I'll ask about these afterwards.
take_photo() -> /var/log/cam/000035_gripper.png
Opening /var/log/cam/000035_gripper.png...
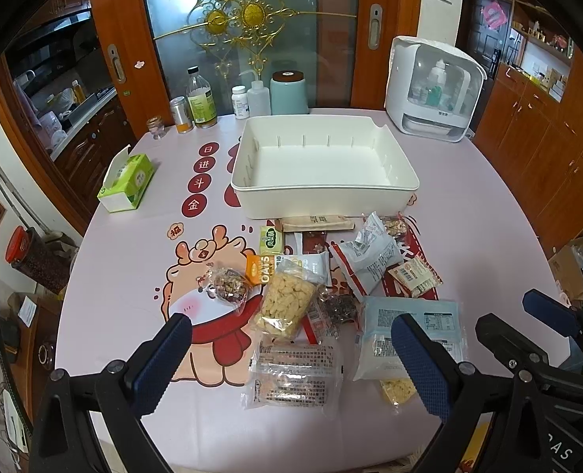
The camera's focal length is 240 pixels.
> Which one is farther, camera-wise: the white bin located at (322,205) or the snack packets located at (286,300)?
The white bin.
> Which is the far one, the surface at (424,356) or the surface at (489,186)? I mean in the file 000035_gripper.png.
The surface at (489,186).
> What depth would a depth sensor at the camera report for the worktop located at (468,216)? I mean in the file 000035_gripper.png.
0.430 meters.
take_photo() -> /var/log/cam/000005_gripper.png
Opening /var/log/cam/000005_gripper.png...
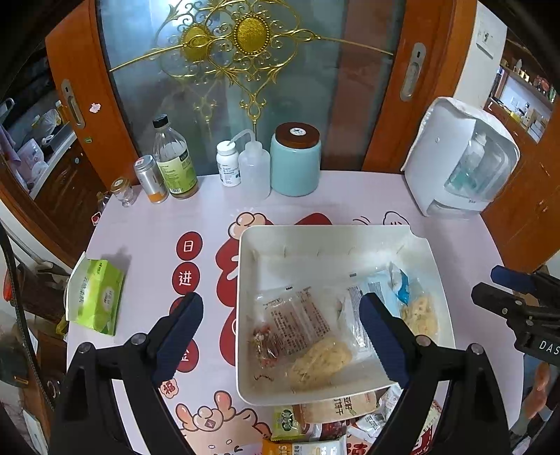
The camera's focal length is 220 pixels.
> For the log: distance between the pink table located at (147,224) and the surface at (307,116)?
0.436 meters.
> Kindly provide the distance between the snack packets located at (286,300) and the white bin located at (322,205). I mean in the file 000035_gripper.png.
0.169 meters.
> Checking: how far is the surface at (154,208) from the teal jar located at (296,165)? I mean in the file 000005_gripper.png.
0.335 meters.
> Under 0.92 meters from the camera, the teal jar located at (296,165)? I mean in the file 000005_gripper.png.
Yes.
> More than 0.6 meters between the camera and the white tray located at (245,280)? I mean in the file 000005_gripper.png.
No.
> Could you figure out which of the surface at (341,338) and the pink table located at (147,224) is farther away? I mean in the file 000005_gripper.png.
The pink table located at (147,224).
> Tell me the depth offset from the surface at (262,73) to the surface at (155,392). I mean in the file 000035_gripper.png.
-0.550 meters.
